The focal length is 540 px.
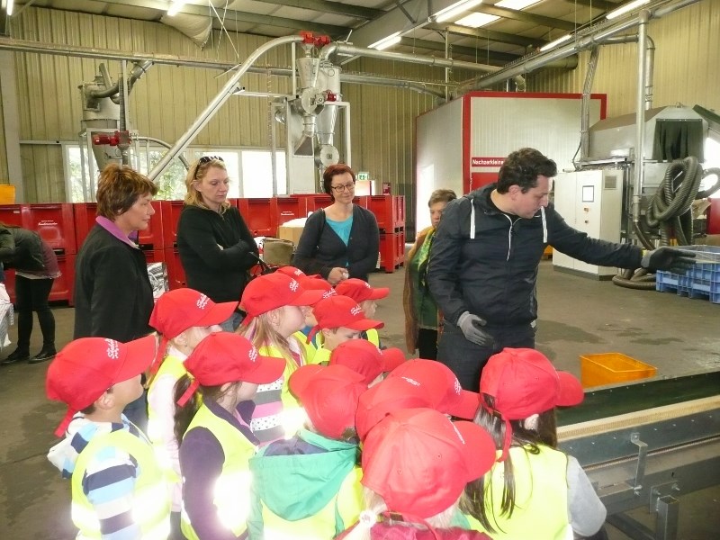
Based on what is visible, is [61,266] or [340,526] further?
[61,266]

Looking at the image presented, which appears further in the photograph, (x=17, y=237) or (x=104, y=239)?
(x=17, y=237)

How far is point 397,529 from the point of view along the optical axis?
0.86 m

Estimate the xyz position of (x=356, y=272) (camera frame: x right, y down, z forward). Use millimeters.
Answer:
(-16, 12, 2770)

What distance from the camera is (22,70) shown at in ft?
33.4

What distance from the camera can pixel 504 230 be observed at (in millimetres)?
2115

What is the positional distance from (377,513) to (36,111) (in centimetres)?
1185

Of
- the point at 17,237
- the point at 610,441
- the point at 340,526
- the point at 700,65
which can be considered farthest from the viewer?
the point at 700,65

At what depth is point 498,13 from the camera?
1050 cm

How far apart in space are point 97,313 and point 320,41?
743 centimetres

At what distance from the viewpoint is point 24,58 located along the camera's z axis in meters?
10.1

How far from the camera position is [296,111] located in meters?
7.60

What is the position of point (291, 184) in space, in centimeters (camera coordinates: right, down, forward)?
(-99, -122, 774)

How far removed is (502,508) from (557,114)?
10865 millimetres

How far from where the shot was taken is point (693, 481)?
1.59 meters

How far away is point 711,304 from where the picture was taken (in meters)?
6.30

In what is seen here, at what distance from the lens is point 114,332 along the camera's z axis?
1.86 metres

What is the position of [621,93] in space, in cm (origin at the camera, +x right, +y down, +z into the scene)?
(550, -372, 1137)

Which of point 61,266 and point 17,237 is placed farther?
point 61,266

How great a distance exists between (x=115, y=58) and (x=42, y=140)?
2.79 meters

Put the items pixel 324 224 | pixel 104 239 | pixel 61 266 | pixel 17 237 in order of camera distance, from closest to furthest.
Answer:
pixel 104 239
pixel 324 224
pixel 17 237
pixel 61 266

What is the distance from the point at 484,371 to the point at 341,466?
0.44m

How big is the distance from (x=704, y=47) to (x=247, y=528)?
1127cm
